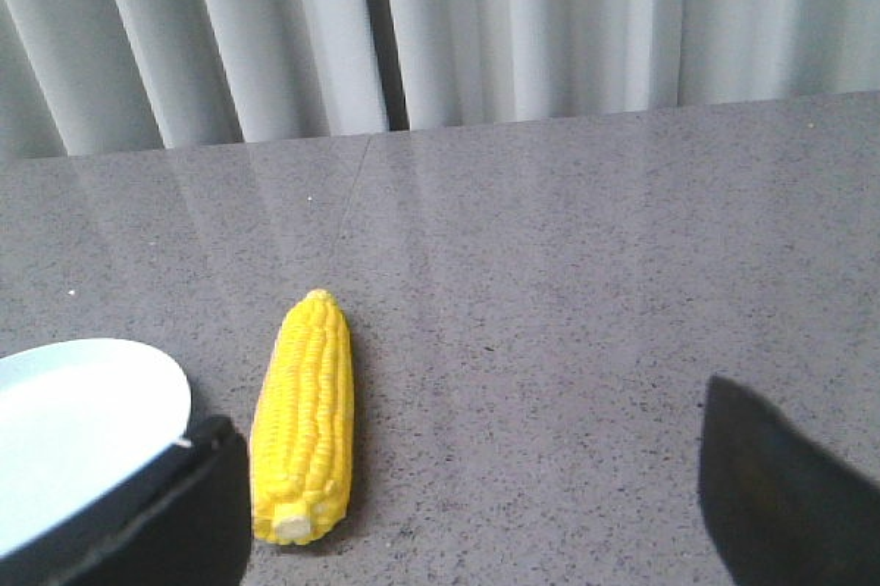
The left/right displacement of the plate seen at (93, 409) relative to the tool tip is 22.5 centimeters to the left.
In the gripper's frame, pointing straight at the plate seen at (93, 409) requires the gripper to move down.
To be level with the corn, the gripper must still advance 19.3 centimeters.
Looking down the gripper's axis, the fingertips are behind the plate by 27.4 centimeters.
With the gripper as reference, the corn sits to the left.
